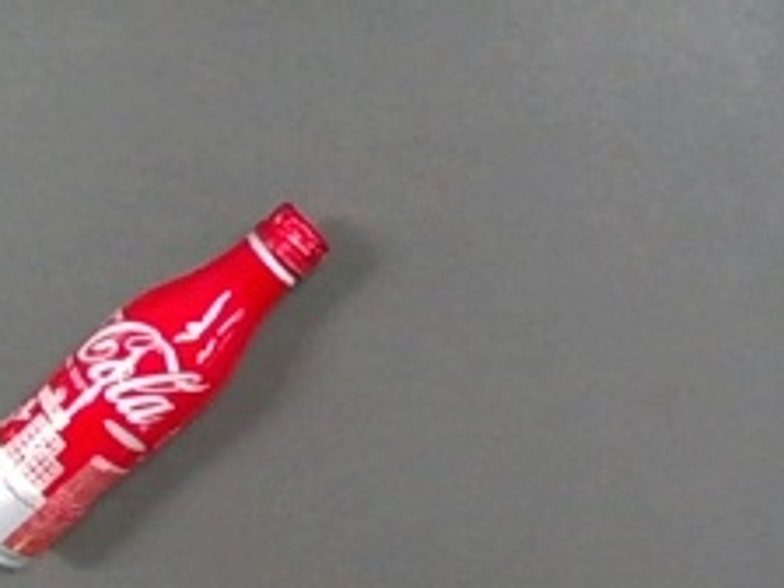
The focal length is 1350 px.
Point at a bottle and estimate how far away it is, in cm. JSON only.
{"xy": [131, 386], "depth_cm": 52.5}
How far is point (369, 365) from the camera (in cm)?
58.1
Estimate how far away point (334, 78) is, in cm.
56.8
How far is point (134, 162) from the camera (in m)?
0.573
